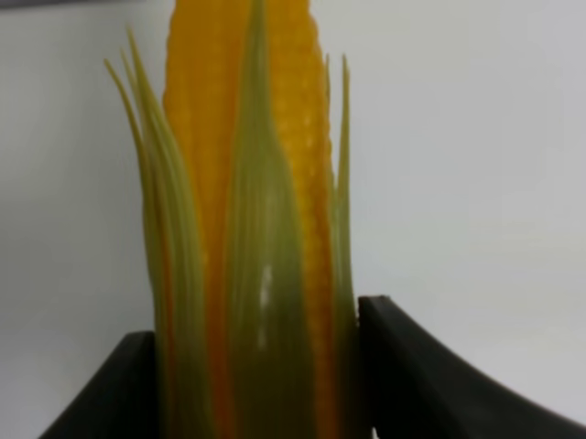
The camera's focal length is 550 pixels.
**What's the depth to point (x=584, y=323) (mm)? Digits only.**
231

